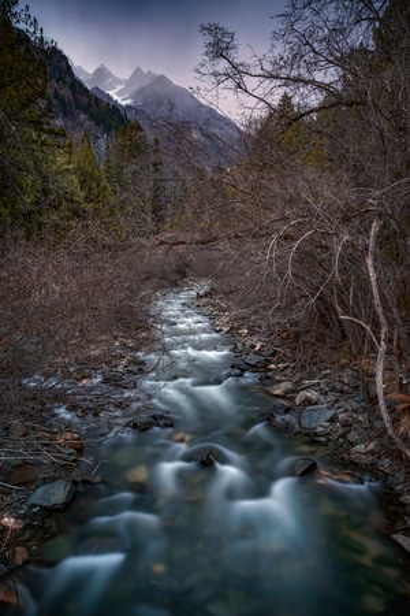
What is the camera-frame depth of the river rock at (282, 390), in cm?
627.7
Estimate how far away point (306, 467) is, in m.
4.445
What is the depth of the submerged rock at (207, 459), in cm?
468.0
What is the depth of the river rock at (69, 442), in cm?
453.5
